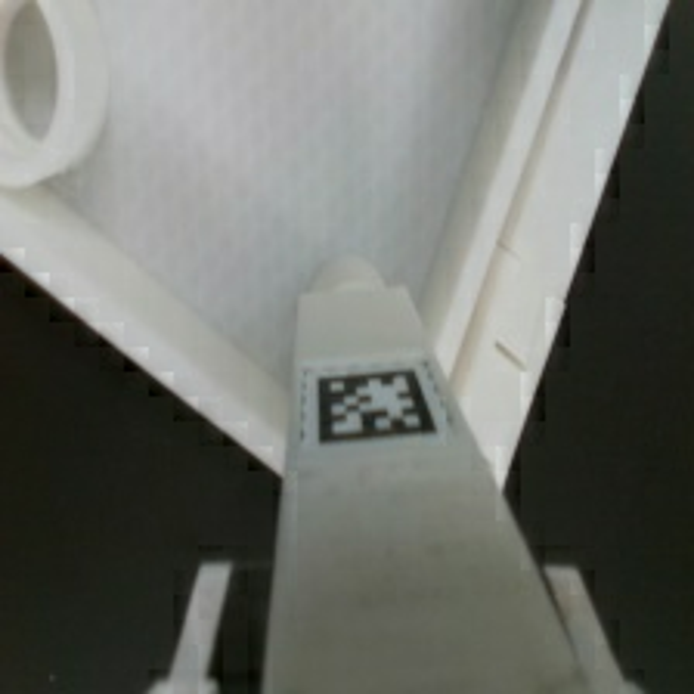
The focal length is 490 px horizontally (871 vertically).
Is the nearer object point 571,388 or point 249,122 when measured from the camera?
point 249,122

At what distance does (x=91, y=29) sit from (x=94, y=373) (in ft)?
0.197

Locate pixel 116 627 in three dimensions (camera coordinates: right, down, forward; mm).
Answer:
(-84, 57, 174)

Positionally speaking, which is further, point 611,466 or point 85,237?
point 611,466

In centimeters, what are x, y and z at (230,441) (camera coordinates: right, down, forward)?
(-4.2, 1.9, 16.8)

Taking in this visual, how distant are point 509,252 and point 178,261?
101 millimetres

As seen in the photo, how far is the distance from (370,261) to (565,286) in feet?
0.194

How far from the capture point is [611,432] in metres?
0.184

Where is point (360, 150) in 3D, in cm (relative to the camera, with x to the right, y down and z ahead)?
(0.3, -3.4, 15.5)

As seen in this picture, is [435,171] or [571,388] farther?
[571,388]

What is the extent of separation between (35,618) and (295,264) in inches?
4.52

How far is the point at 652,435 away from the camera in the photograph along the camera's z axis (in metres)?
0.187

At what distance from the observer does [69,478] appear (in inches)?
6.44

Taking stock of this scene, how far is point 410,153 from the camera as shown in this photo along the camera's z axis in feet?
0.516

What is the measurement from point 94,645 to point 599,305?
0.630ft

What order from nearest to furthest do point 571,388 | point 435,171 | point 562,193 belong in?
1. point 562,193
2. point 435,171
3. point 571,388

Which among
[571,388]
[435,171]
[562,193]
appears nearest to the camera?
[562,193]

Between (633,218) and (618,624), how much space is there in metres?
0.093

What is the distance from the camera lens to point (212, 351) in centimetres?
14.6

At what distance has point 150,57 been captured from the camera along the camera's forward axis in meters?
0.144

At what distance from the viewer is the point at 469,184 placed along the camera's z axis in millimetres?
154

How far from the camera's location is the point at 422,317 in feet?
0.528

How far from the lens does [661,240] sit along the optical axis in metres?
0.174
